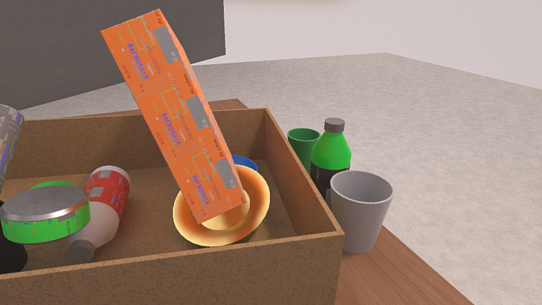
distant one of the spot at pixel <285, 149>, the cup @ <357, 213>	The spot at pixel <285, 149>
farther from lens, the bottle @ <104, 212> or the spot at pixel <71, 208>	The bottle @ <104, 212>
closer to camera (the spot at pixel <73, 179> vs the box @ <176, 113>)	The box @ <176, 113>
depth to the can @ <45, 214>	344 mm
estimated depth of the spot at pixel <530, 203>	1805 mm
farther from viewpoint the spot at pixel <59, 148> vs the spot at pixel <161, 45>	The spot at pixel <59, 148>
distance between the bottle @ <104, 212> and the can @ <45, 214>	110 mm
the spot at pixel <27, 121> depth value	592 mm
